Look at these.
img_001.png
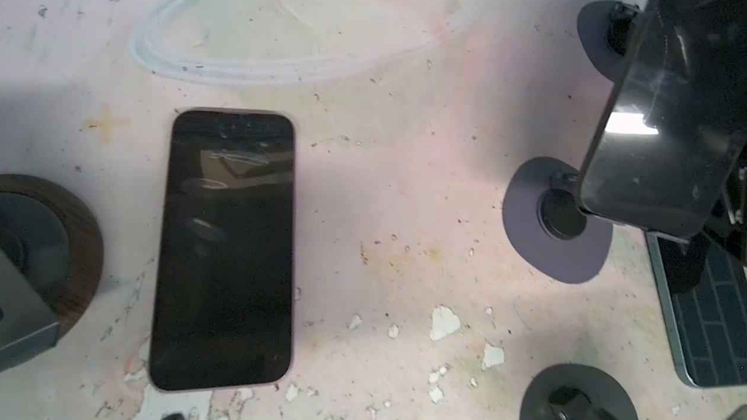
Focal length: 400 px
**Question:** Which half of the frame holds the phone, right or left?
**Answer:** left

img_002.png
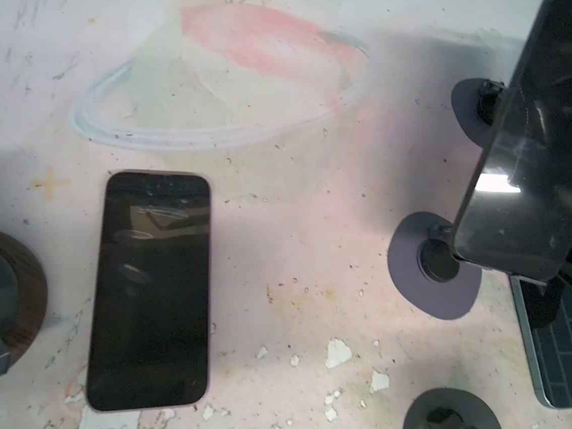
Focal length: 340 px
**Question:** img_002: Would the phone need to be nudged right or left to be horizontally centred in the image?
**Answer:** right

